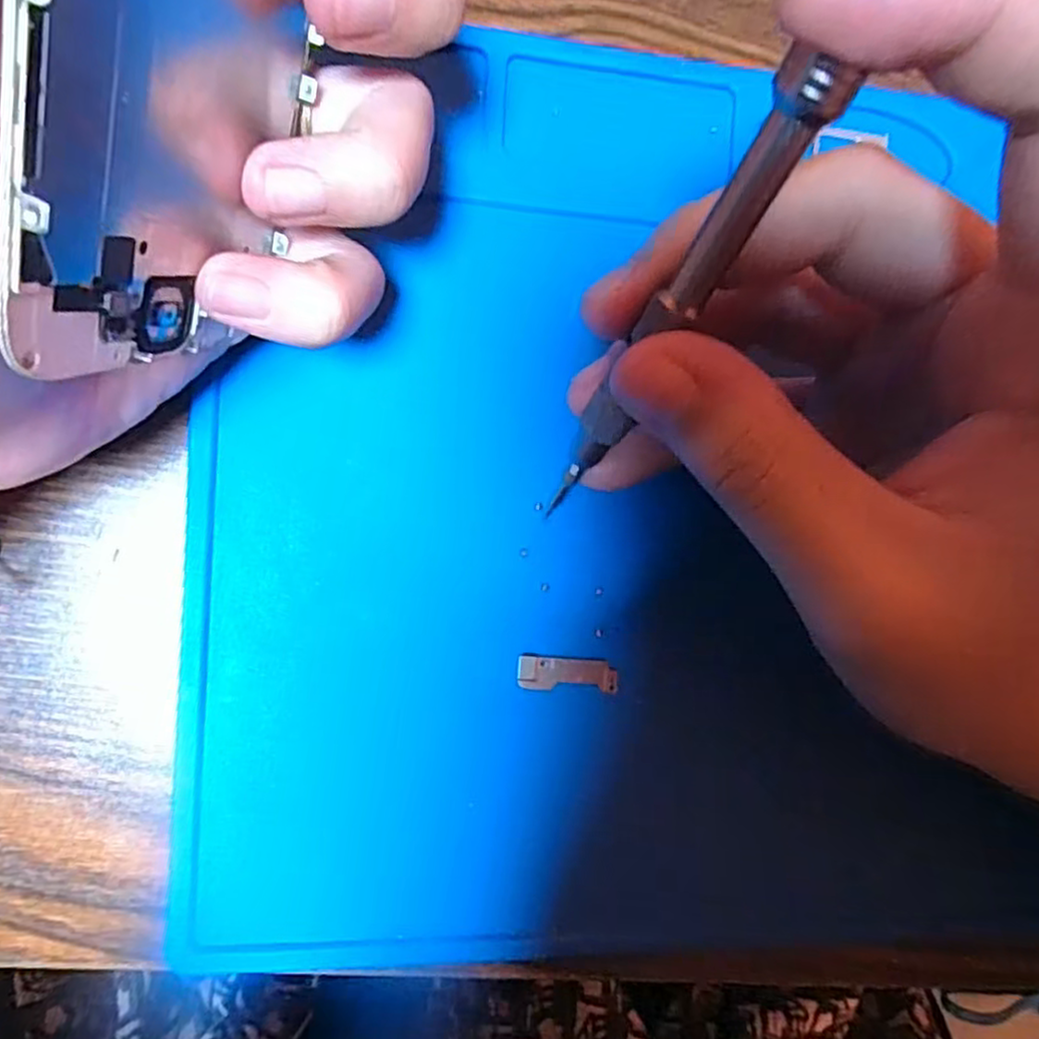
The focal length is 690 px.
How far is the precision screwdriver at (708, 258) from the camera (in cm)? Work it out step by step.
Edge pixels: (827, 55), (551, 511)
Real size across the view ≈ 10.3 cm
Apparent size = √((827 - 551)² + (511 - 55)²) = 533 px
Distance from the camera = focal length × real size / apparent size = 690 × 10.3 / 533 = 13.3 cm
